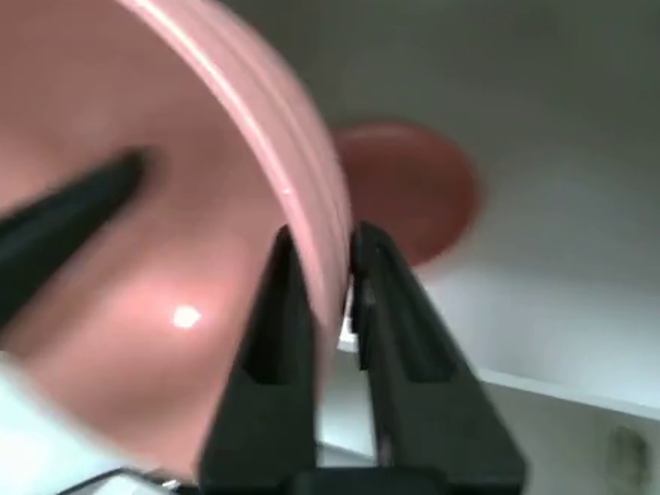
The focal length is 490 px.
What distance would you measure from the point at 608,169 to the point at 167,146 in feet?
1.069

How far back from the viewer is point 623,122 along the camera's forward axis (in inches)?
15.06

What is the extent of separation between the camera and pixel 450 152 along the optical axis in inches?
14.34

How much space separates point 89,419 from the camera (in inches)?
5.81

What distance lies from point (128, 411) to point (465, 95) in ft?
1.239

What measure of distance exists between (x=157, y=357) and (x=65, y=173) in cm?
6.7

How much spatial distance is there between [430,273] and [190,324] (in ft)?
0.680

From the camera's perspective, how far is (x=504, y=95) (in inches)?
16.52

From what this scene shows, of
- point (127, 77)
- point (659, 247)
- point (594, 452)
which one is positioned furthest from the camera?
point (594, 452)

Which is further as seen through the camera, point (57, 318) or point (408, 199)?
point (408, 199)

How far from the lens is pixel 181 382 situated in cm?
15.2

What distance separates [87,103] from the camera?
141 millimetres

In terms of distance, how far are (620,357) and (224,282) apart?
0.795 ft

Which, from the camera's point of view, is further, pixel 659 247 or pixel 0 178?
pixel 659 247

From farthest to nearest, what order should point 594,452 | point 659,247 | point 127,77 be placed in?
point 594,452 → point 659,247 → point 127,77

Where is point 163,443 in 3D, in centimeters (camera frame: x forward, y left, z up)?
(14.2, 5.0, -5.8)

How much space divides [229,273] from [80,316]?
2.15 inches

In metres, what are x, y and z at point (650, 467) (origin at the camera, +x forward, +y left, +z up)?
(0.372, -0.235, -0.162)

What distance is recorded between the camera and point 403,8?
518 mm

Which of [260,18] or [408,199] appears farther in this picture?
[260,18]

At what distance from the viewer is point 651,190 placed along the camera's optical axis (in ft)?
1.125

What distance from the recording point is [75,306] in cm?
15.9

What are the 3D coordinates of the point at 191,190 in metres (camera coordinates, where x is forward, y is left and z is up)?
(0.152, 0.044, 0.018)
